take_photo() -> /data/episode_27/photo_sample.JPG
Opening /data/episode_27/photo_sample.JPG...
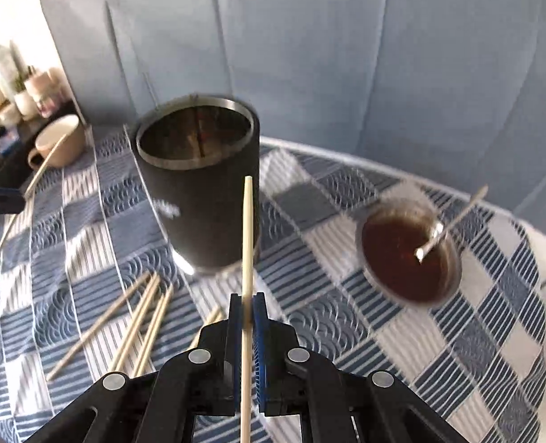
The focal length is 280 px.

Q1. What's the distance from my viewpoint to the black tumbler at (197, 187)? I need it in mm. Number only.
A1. 201

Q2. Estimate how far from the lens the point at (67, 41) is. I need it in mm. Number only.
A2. 335

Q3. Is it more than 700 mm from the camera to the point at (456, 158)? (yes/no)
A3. no

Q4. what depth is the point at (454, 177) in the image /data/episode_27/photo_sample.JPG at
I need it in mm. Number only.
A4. 386

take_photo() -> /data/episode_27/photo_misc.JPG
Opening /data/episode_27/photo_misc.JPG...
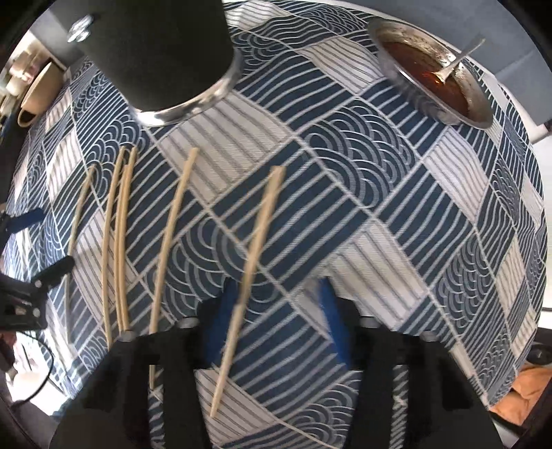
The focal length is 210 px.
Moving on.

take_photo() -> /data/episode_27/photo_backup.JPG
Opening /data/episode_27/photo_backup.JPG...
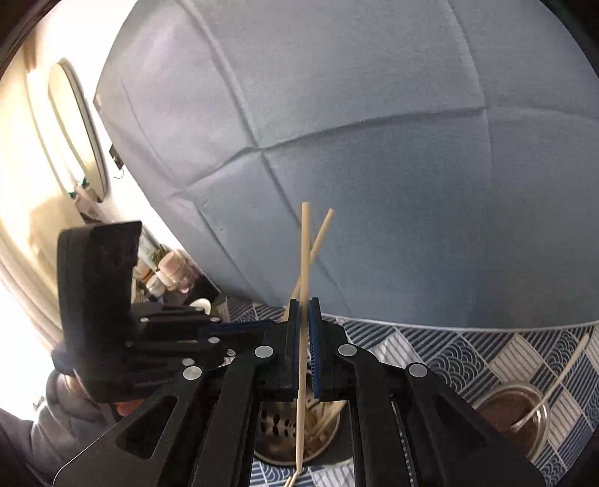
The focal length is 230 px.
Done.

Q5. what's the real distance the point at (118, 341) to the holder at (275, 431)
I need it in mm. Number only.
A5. 210

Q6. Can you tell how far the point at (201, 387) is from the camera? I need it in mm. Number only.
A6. 61

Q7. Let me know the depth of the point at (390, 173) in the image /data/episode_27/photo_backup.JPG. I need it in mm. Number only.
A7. 178

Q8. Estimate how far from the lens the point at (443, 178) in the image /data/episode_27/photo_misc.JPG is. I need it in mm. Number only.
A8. 137

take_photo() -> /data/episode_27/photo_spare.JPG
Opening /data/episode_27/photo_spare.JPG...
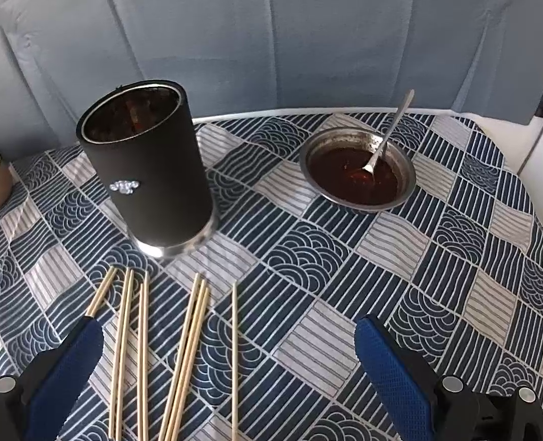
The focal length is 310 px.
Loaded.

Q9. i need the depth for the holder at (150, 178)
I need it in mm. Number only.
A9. 261

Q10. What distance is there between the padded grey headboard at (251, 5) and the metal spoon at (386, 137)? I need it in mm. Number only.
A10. 255

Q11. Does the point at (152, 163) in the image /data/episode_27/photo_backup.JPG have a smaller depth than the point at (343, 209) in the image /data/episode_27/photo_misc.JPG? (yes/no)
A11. no

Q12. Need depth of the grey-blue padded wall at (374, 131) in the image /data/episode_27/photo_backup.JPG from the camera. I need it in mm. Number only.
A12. 159

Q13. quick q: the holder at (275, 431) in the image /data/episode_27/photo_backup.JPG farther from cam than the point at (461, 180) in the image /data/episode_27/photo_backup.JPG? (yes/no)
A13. yes

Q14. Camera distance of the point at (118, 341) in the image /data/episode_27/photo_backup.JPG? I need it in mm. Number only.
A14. 107

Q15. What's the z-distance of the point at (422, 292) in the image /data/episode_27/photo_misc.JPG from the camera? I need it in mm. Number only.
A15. 126

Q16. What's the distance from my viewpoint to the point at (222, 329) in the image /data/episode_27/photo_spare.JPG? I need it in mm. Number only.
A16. 295

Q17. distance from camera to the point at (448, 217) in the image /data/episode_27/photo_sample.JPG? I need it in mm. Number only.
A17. 378

